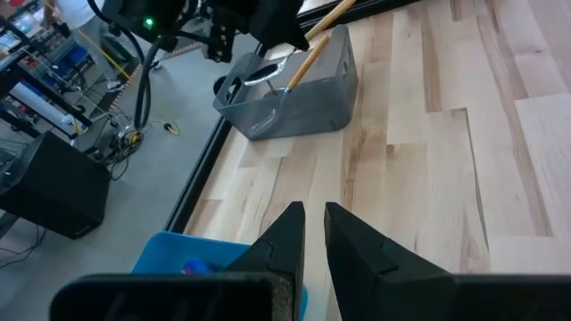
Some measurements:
how to center the jaws on the blue bin seen at 165,254? left or right, up or down, how much
Answer: 15.2cm left; 15.7cm down
What's the depth to the blue bin seen at 165,254?
Answer: About 33.1cm
